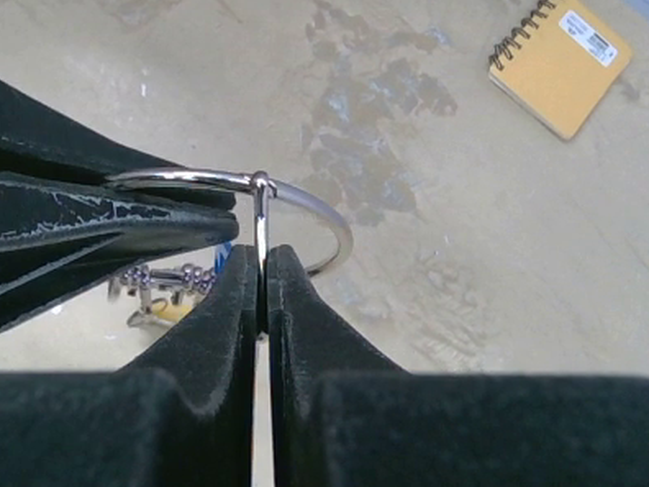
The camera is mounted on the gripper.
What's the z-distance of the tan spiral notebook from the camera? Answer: 491 mm
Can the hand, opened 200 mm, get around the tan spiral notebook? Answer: Yes
